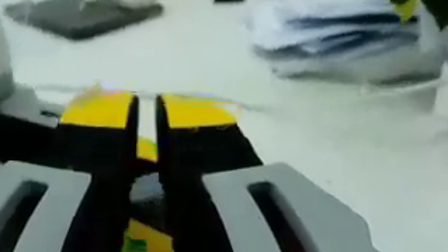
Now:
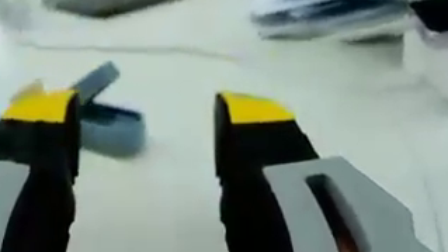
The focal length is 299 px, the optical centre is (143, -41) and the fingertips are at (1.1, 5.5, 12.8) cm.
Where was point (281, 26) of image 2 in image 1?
[293, 61]
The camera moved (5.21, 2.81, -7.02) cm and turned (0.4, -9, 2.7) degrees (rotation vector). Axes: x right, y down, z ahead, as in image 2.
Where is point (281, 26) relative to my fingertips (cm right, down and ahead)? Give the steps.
Match in image 1: (293, 61)
Lens distortion: too large to triangulate
Estimated depth ≈ 33.8 cm
Right of the camera ≈ 17.3 cm
Down from the camera ≈ 8.3 cm
Offset = (right, down, depth) − fingertips = (17.3, 8.3, 33.8) − (1.1, 5.5, 12.8) = (16.2, 2.8, 21.0) cm
Between the fingers? no
